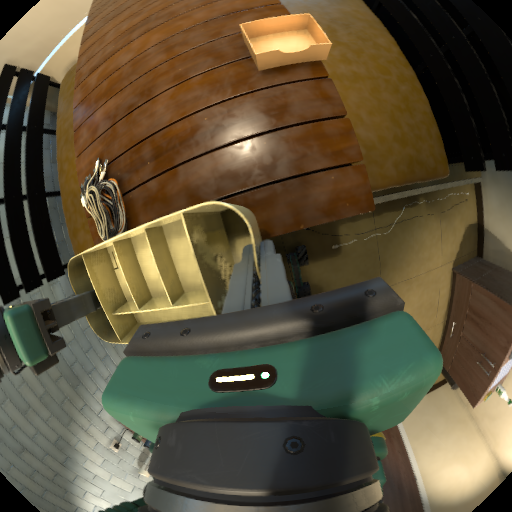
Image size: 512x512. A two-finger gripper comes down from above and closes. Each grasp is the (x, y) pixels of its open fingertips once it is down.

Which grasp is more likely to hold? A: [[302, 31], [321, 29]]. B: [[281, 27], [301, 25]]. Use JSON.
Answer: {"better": "A", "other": "too_narrow"}

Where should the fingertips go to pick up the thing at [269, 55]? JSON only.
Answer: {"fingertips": [[306, 41], [326, 32]]}

